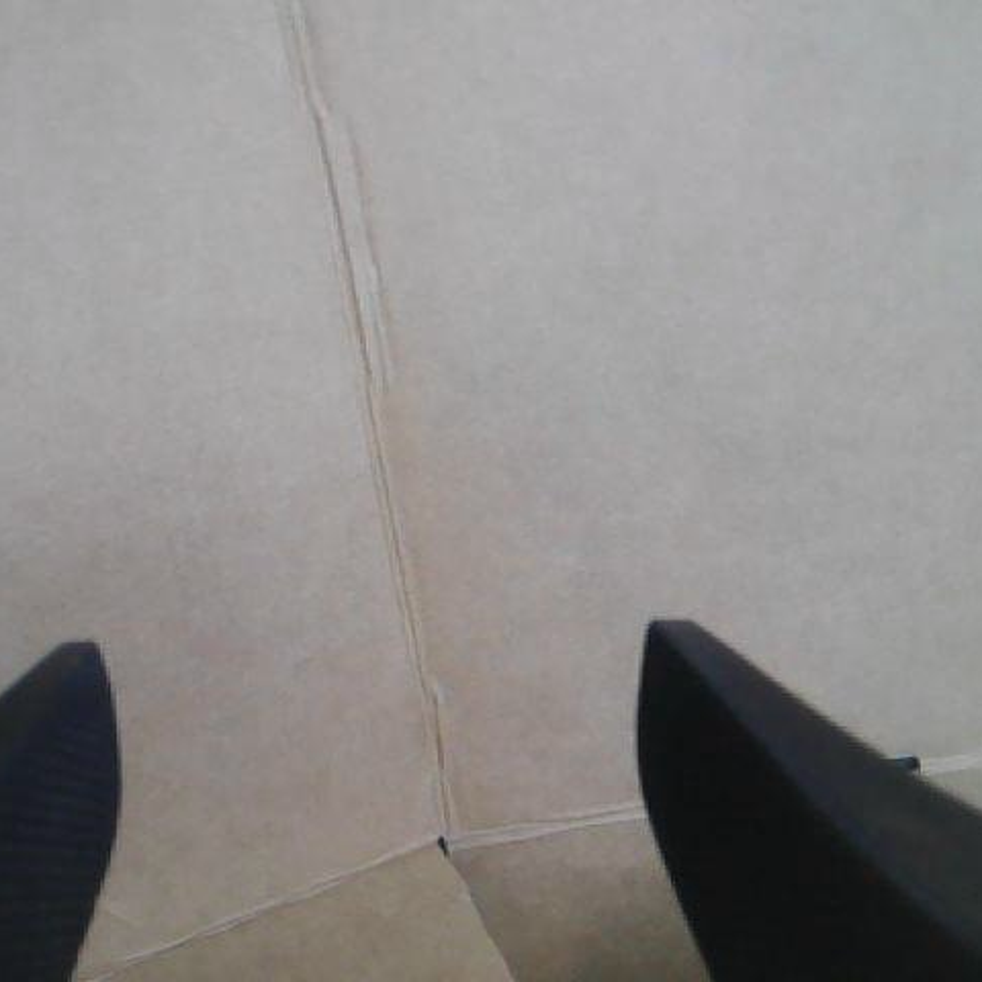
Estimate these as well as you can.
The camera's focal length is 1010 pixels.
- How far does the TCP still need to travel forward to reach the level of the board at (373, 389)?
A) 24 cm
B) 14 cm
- B
